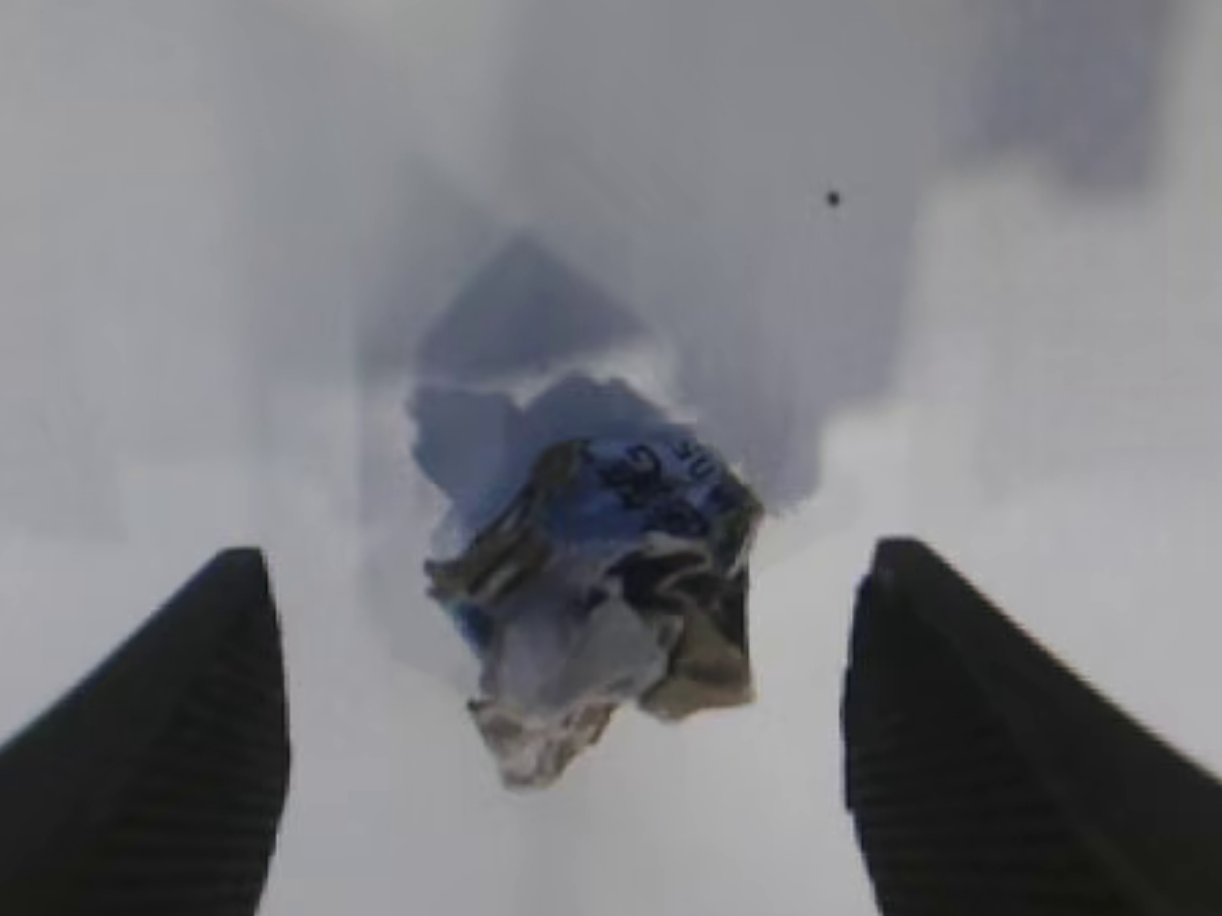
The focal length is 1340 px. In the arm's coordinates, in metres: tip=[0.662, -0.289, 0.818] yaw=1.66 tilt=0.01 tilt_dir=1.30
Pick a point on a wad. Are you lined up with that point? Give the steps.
Wad: at (600, 600)
Going straight down, the gripper lands at: (557, 569)
Offset right in the picture: about 0.004 m
Offset up in the picture: about -0.001 m
Picture right, in the arm's axes = (cos(yaw), sin(yaw)) = (cos(1.66), sin(1.66)) = (-0.089, 0.996)
Picture up, in the arm's axes = (-sin(yaw), cos(yaw)) = (-0.996, -0.089)
Move = offset right * picture right + offset up * picture up = 0.004 * (-0.089, 0.996) + (-0.001) * (-0.996, -0.089) = (0.001, 0.004) m
New position = tip + move = (0.662, -0.289) + (0.001, 0.004) = (0.663, -0.285) m
Length of the move = sqrt(0.001^2 + 0.004^2) = 0.004 m
Lined up (within 0.02 m)? 0.004 < 0.02, so yes
